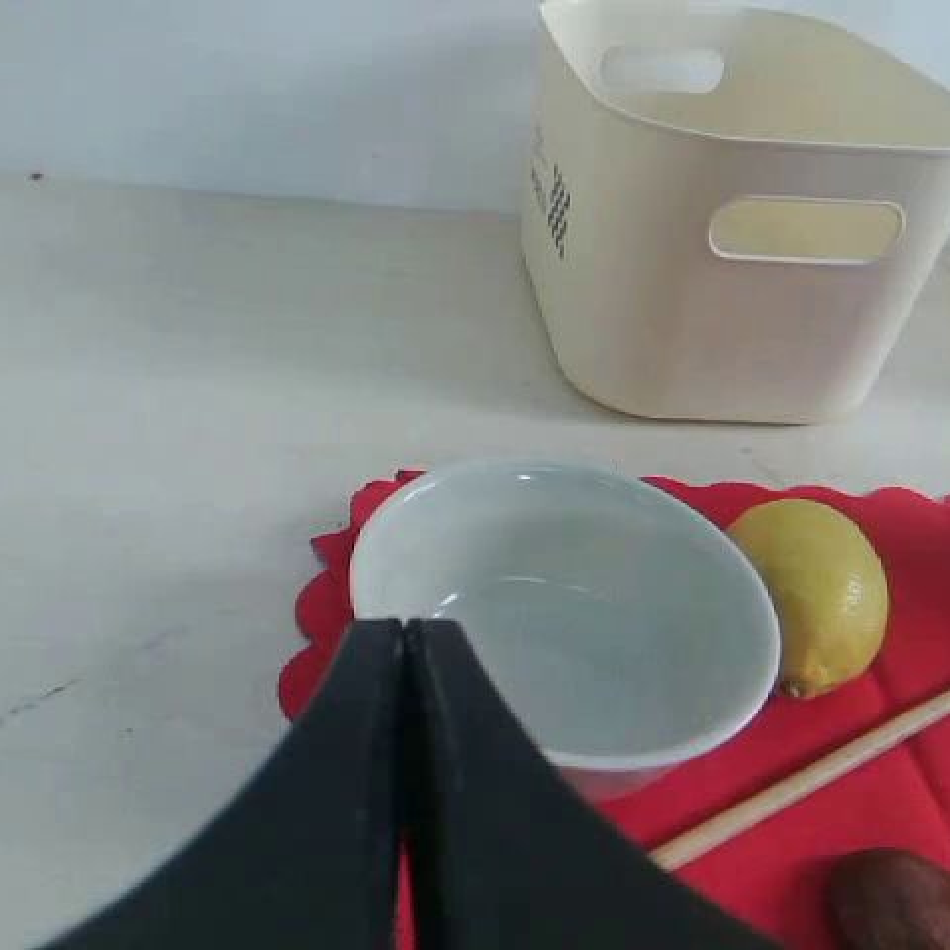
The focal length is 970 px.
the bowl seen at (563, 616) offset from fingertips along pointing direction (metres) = 0.20
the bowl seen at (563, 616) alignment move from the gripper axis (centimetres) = 6 to the right and 11 down
